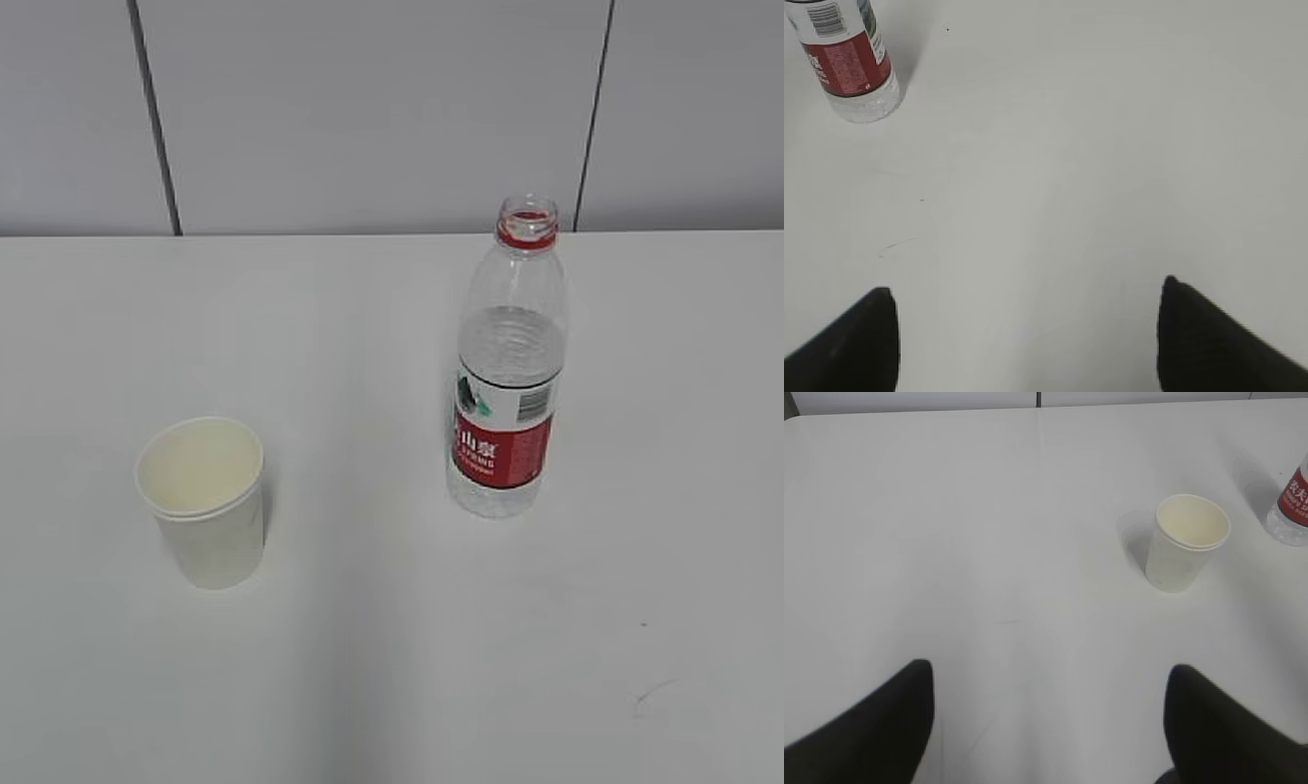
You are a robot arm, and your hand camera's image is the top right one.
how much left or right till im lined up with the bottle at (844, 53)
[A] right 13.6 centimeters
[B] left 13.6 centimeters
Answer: [B] left 13.6 centimeters
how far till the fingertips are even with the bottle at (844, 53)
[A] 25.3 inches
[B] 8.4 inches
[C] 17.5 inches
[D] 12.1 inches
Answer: [D] 12.1 inches
